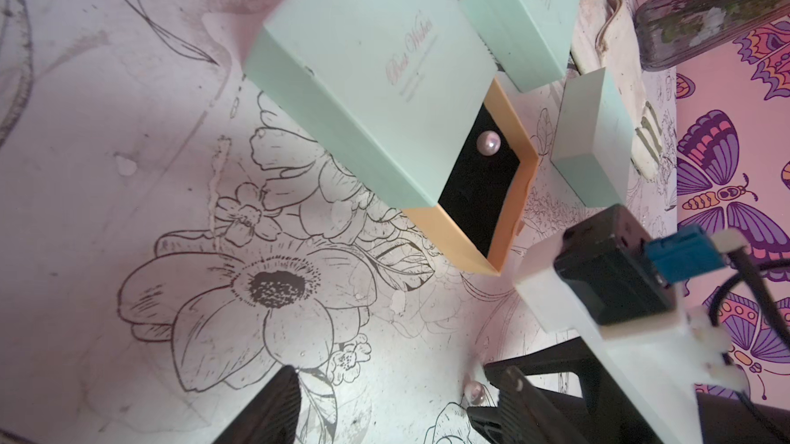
Q: How far is the mint drawer-style jewelry box at (372, 78) displaced vertically from the end effector's aim, in the end effector frame in centimetres?
A: 8.0 cm up.
Q: Compared with the jaws, is the mint drawer-style jewelry box at (372, 78) on the left or the right?
A: Left.
Q: What's the z-distance of the mint drawer-style jewelry box at (372, 78) from the camera in centimetres?
A: About 11.9 cm.
